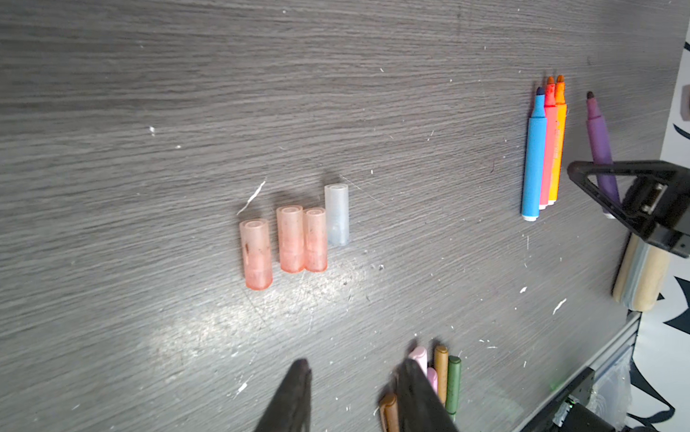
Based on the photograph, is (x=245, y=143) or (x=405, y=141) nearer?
(x=245, y=143)

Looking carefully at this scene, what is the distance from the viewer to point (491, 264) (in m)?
0.323

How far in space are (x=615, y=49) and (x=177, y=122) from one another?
1.550ft

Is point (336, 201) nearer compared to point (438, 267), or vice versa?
point (336, 201)

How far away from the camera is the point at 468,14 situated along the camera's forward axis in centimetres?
22.8

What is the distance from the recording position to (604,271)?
0.492 metres

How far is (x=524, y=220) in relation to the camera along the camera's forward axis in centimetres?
33.6

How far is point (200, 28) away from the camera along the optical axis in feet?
0.486

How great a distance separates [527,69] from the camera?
28.0 cm

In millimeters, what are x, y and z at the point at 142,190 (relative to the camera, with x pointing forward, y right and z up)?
(153, -97, 12)

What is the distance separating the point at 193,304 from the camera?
0.180m

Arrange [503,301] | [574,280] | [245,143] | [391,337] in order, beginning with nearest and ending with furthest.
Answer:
1. [245,143]
2. [391,337]
3. [503,301]
4. [574,280]

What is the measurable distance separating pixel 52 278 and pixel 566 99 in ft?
1.425

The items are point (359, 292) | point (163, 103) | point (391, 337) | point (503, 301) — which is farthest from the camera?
point (503, 301)

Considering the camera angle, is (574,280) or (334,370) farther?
(574,280)

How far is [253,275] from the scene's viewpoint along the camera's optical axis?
187mm

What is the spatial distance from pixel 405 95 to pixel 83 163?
18.5cm

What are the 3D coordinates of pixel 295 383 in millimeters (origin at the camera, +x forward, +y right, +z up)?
(83, -13, -40)

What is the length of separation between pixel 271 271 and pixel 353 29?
146 mm

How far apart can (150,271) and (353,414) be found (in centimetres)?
19.6

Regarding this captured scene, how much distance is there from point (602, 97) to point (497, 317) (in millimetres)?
277

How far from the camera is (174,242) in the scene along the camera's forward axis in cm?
16.6

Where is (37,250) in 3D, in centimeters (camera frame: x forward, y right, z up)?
(14.0, -13.3, -1.4)
